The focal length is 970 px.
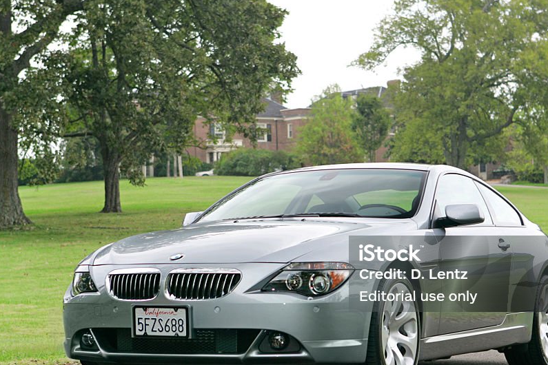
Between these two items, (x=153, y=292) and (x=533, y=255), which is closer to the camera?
(x=153, y=292)

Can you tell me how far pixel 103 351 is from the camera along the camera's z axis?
20.9 feet

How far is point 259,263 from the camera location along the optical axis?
601 cm

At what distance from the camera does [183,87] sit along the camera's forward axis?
31906 mm

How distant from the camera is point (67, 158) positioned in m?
49.0

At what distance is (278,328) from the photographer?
588 centimetres

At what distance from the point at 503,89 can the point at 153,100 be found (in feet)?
143

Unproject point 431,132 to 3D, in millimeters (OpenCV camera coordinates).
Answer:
(11419, -3630, 70736)

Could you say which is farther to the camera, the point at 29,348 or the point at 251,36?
the point at 251,36

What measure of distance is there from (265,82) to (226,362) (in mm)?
28259

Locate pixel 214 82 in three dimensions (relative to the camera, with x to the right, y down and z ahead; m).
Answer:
(-2.22, -3.76, 36.54)

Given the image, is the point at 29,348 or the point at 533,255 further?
the point at 29,348

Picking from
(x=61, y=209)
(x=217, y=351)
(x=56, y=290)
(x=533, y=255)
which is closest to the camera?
(x=217, y=351)

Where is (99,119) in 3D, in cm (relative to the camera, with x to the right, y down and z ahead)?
(-608, -220, 3401)

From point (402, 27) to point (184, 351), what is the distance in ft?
222

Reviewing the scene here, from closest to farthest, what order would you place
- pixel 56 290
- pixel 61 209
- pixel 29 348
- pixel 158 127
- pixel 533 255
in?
pixel 533 255 → pixel 29 348 → pixel 56 290 → pixel 158 127 → pixel 61 209

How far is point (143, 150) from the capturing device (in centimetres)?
3193

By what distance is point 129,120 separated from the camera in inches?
1231

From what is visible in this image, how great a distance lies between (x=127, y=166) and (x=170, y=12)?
21.7 feet

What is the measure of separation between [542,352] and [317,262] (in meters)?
3.23

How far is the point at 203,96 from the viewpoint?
141 feet

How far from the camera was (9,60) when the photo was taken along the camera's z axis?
30430mm

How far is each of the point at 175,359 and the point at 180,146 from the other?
1084 inches
